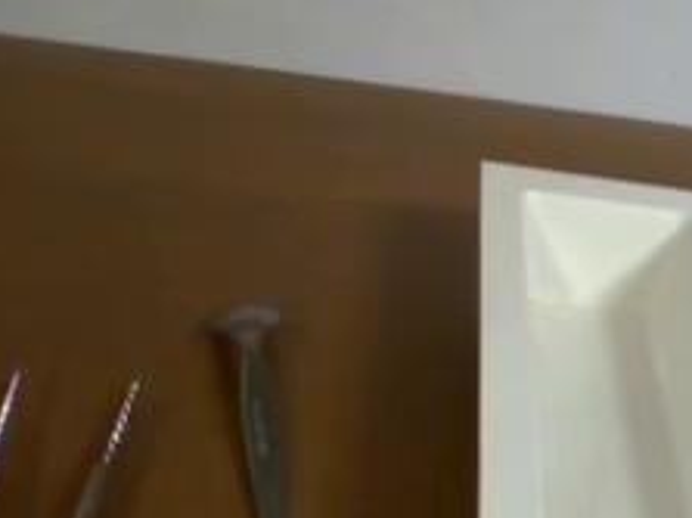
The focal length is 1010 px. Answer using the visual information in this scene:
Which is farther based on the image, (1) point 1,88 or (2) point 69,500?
(1) point 1,88

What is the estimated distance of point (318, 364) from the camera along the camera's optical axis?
384mm

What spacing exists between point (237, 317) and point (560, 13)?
0.300 meters

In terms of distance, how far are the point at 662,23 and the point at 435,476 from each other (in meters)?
0.354

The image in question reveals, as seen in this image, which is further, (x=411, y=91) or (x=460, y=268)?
(x=411, y=91)

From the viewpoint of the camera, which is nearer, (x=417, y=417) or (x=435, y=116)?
(x=417, y=417)

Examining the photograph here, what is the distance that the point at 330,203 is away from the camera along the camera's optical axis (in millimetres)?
485

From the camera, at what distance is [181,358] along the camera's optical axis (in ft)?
1.244

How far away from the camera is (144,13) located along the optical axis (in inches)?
24.13

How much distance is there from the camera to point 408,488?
33.4 centimetres

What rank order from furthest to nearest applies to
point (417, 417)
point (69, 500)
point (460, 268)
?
point (460, 268) > point (417, 417) > point (69, 500)

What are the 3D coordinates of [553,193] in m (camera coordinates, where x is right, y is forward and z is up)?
(0.086, 0.414, 0.027)

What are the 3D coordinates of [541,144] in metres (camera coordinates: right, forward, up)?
(0.111, 0.566, 0.065)

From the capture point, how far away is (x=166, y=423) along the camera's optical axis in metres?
0.350

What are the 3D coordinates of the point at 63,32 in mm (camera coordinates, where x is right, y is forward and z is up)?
(-175, 625, 141)

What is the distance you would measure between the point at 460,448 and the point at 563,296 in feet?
0.349

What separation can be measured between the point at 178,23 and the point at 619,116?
10.87 inches

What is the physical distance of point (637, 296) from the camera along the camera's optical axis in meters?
0.423

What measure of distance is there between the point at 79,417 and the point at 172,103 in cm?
25.7

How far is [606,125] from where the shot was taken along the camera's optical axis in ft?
1.956

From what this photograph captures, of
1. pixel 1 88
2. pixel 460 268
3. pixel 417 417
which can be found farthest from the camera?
pixel 1 88

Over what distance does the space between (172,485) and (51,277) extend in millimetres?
128

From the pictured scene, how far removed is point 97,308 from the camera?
40.0 centimetres
